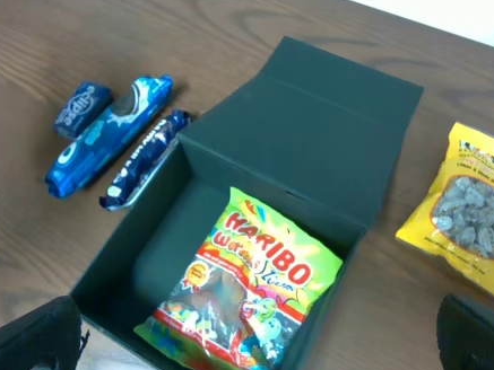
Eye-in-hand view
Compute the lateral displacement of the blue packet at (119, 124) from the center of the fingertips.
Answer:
left by 15.7 centimeters
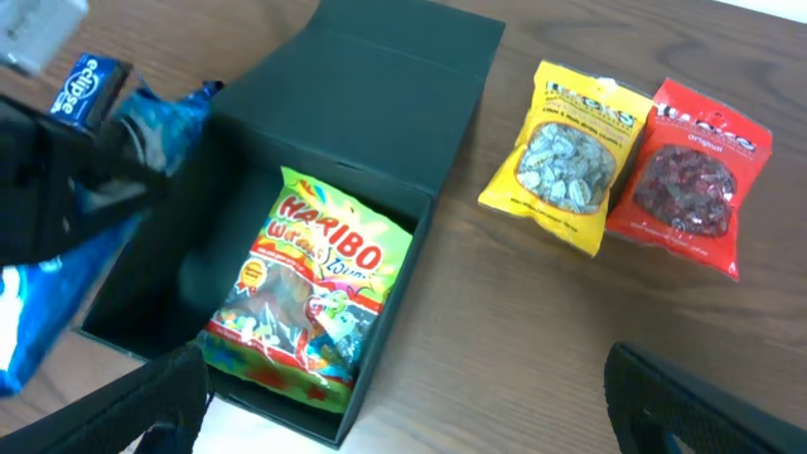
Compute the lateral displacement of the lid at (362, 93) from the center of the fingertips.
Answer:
left by 3.6 centimeters
